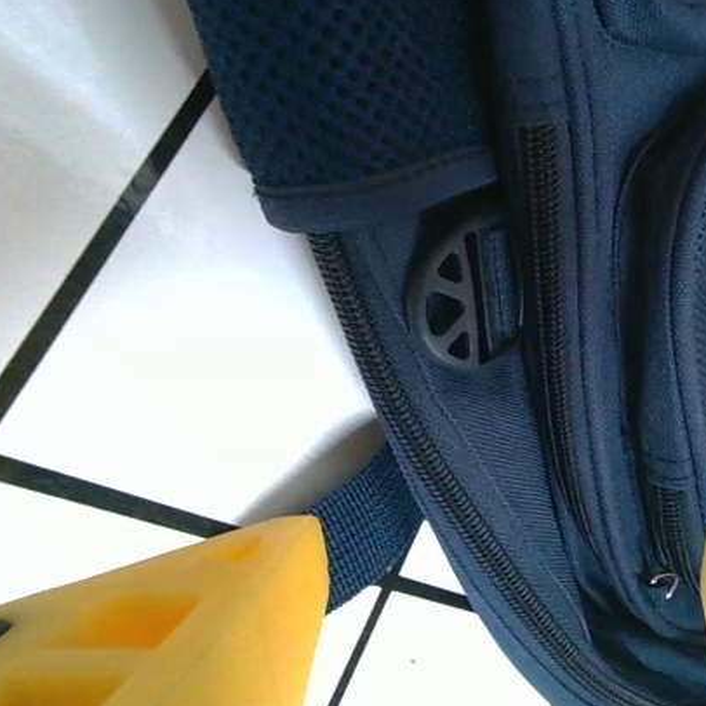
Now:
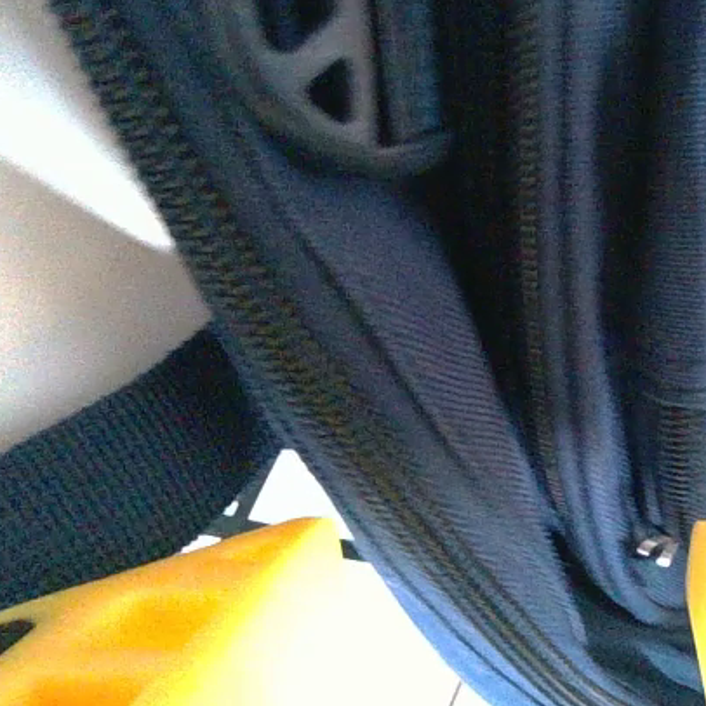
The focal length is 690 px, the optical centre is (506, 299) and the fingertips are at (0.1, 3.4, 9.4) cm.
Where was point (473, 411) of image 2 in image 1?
[531, 489]
